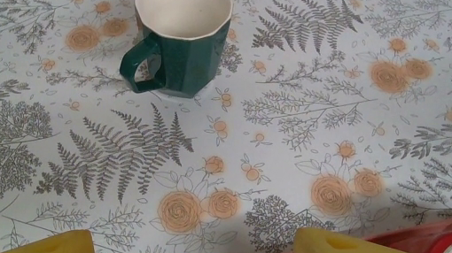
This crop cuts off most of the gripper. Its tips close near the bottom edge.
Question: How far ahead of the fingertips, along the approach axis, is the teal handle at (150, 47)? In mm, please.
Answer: 213 millimetres

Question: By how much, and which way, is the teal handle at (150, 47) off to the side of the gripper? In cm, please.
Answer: 3.3 centimetres to the left

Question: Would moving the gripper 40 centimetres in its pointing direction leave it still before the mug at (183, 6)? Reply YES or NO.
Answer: NO

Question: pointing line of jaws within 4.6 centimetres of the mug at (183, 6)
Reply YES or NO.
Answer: YES

